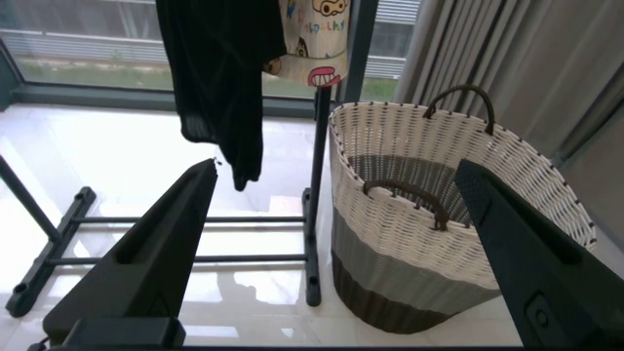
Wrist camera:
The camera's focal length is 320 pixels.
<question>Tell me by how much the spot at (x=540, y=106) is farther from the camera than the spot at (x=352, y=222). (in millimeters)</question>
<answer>646 millimetres behind.</answer>
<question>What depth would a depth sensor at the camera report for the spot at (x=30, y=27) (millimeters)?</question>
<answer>About 1341 millimetres.</answer>
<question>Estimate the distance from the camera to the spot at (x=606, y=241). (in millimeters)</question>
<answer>Maybe 1131 millimetres.</answer>
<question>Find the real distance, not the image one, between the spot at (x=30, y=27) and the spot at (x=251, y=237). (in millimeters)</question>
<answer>Around 1350 millimetres.</answer>
